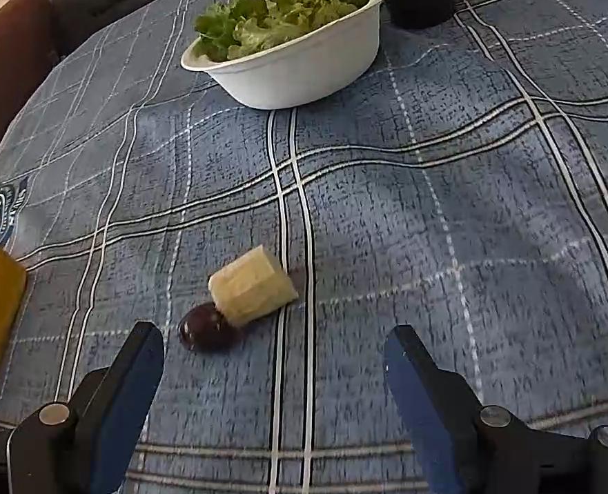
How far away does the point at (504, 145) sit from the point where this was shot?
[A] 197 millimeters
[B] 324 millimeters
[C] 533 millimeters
A
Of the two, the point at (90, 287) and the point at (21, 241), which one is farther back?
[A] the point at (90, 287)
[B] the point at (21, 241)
B
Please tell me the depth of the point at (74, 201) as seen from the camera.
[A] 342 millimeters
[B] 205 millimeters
A
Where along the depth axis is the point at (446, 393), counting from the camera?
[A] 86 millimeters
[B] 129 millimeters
A
